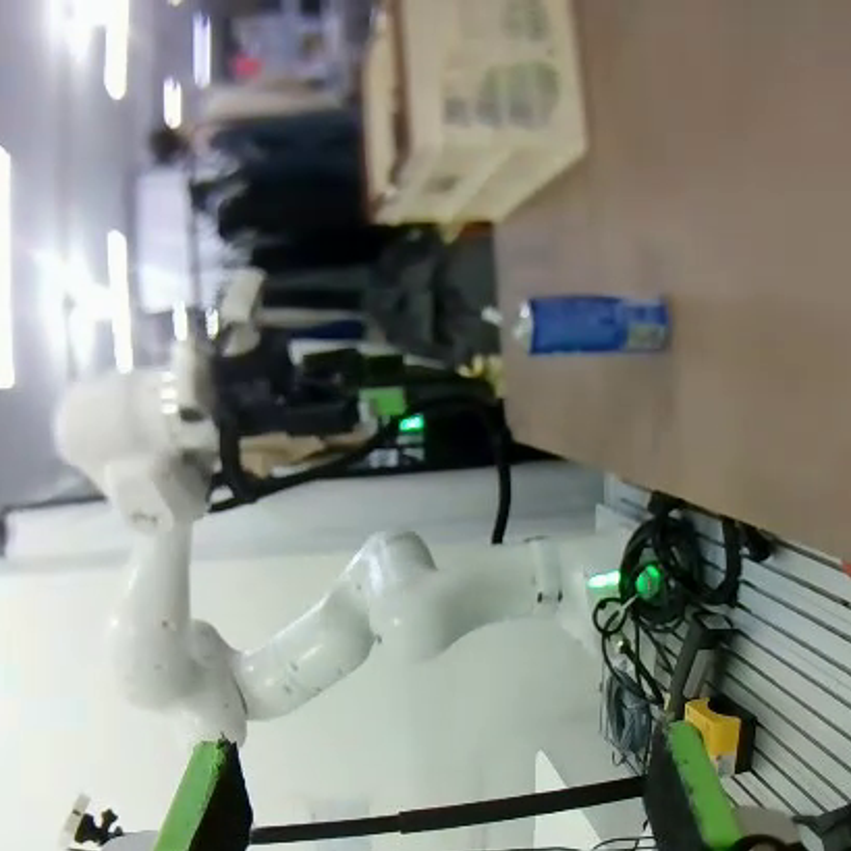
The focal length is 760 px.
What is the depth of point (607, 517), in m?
1.09
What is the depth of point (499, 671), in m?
1.90
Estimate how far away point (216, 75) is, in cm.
293.5
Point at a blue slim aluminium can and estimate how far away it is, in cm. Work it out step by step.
Location: (582, 322)
Edge pixels: (592, 295), (592, 353)
Apparent size = 353 - 295 = 58 px
Real size ~ 5.0 cm
Depth = focal length * real size / apparent size = 760 * 5.0 / 58 = 65.5 cm
